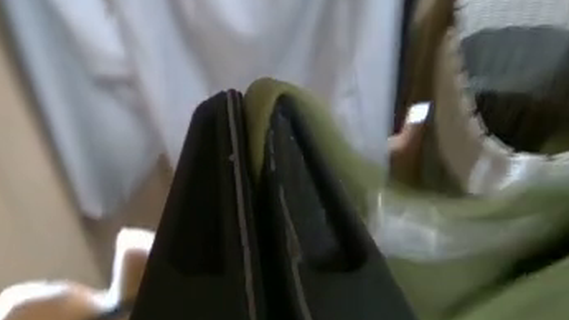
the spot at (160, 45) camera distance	0.478 m.
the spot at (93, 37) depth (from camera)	0.504 m.
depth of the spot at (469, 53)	1.063 m.
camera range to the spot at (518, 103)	1.186 m.
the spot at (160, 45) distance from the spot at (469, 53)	0.748 m.
